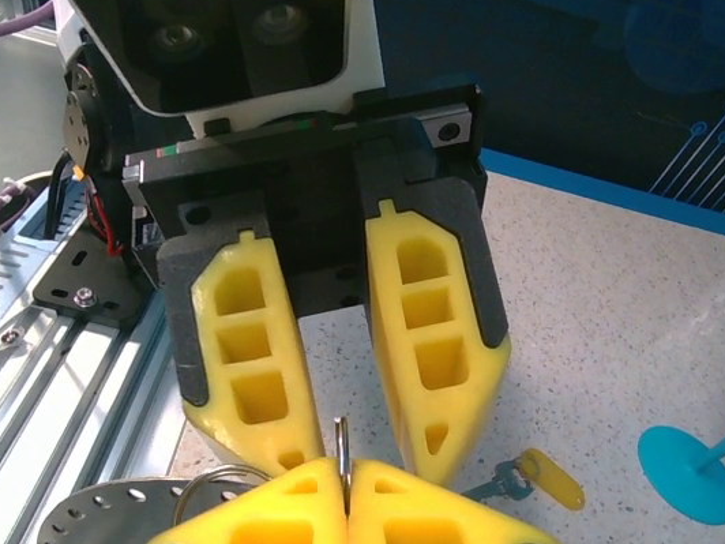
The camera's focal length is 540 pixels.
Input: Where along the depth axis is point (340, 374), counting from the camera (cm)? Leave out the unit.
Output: 37.3
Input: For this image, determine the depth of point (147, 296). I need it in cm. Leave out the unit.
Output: 37.4
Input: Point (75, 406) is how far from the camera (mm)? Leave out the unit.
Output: 304
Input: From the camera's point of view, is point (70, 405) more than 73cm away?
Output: no
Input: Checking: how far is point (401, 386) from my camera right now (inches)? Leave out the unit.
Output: 4.3
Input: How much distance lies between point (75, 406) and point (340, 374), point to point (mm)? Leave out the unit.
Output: 169
